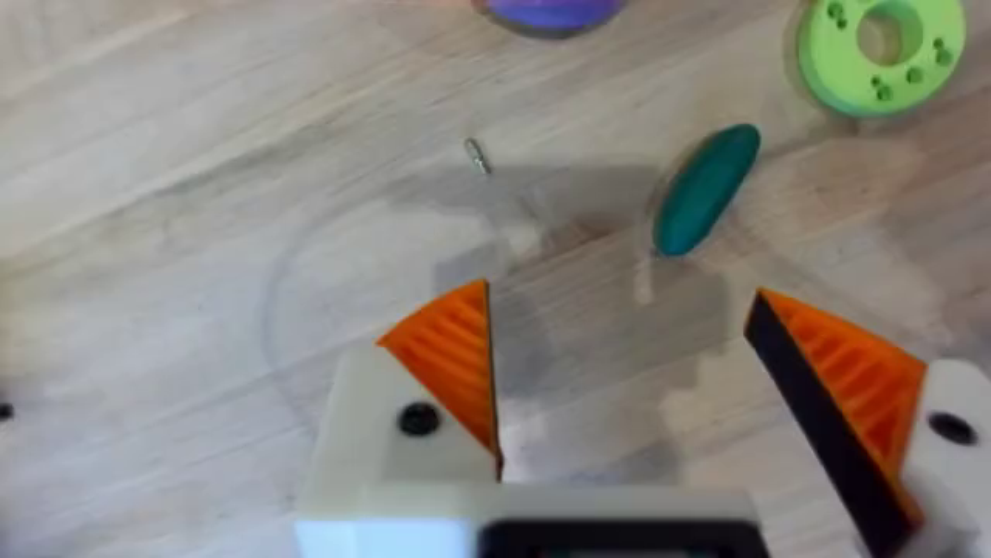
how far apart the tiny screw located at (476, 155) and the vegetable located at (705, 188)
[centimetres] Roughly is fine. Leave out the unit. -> 14
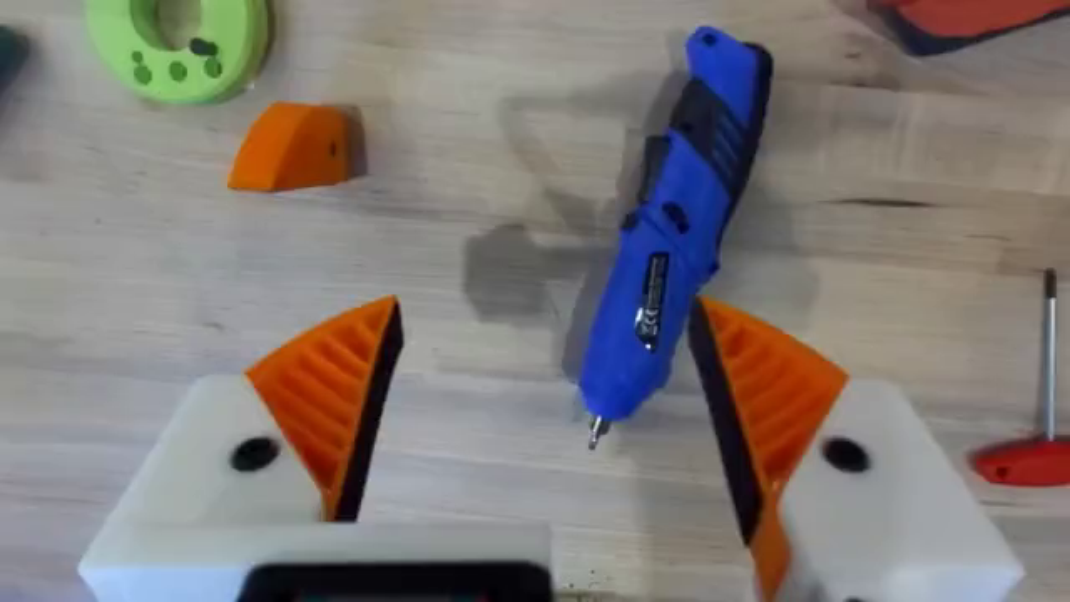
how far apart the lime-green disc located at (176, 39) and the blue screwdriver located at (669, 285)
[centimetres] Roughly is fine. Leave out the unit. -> 29
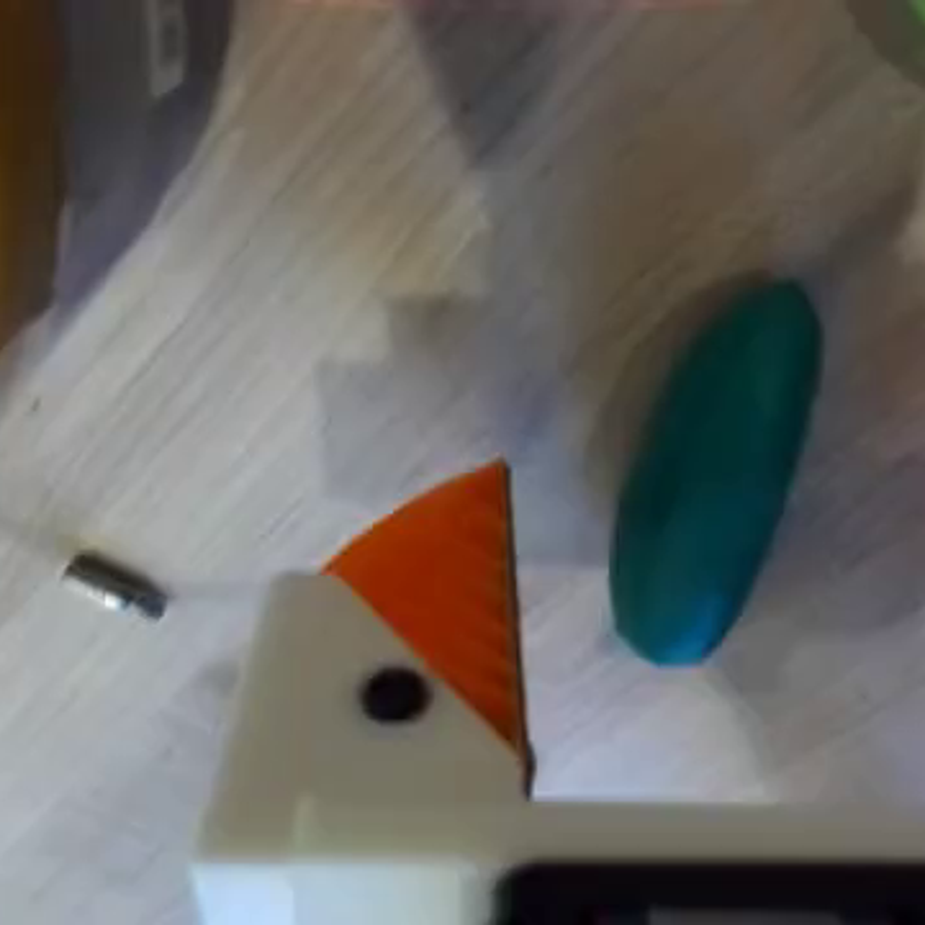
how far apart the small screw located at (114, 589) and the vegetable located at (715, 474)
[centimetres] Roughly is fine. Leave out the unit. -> 15
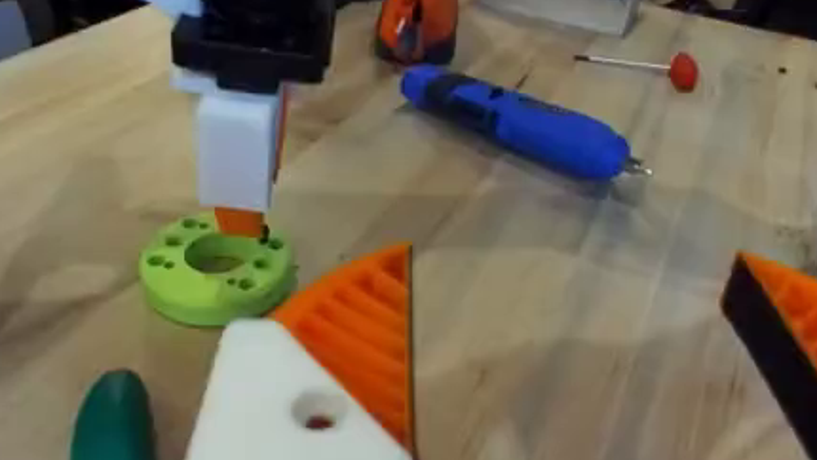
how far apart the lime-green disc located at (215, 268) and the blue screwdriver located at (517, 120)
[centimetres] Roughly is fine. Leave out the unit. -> 26
